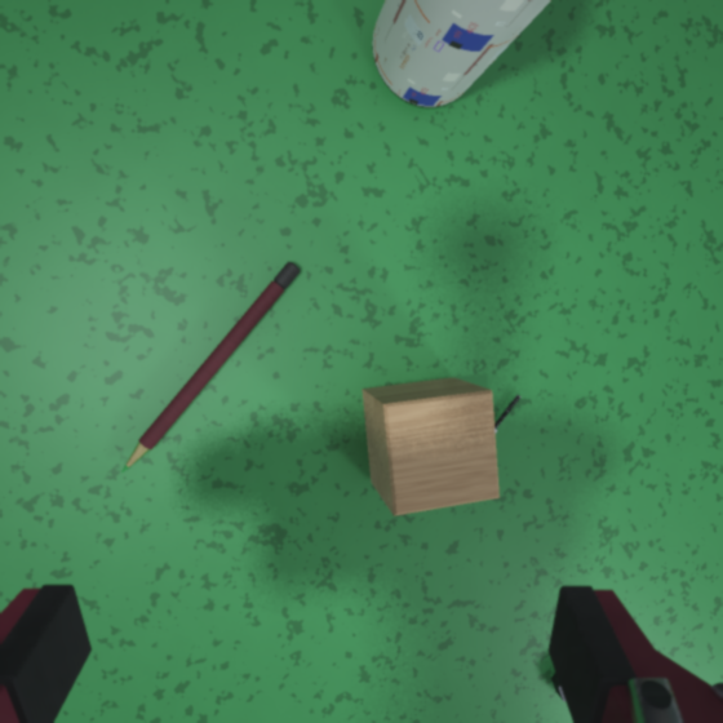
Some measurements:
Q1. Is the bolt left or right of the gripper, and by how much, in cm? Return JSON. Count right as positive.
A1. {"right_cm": 8.5}

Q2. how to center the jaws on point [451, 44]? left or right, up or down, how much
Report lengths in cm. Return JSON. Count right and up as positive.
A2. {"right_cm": 4.2, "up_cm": 12.4}

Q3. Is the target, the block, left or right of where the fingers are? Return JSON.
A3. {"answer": "right"}

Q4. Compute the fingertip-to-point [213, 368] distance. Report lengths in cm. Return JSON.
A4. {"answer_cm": 15.6}

